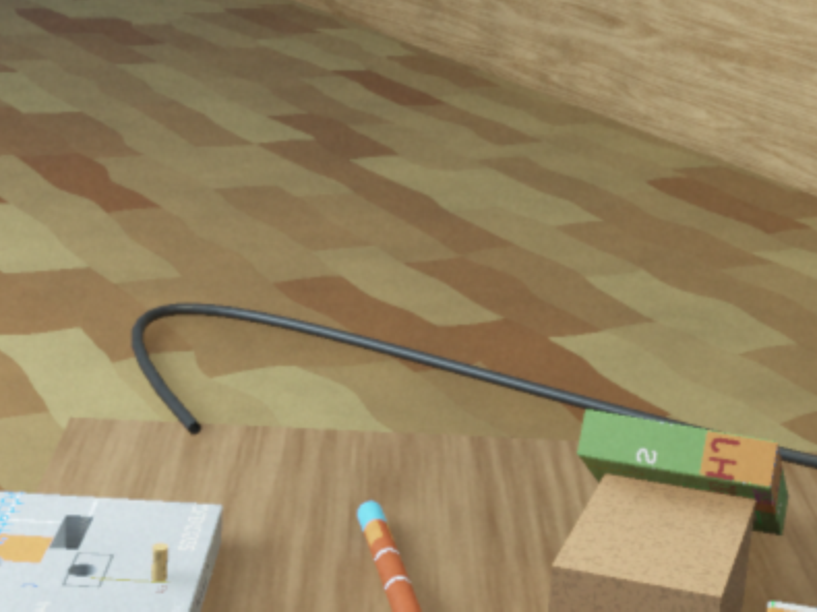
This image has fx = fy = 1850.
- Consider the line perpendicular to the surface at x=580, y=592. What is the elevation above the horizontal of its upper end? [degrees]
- ~0°
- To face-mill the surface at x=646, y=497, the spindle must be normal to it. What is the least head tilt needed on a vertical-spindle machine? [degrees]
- ~0°
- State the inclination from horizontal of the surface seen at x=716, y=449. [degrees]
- ~58°
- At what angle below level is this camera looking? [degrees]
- ~18°
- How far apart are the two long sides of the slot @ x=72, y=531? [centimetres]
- ~0.9 centimeters
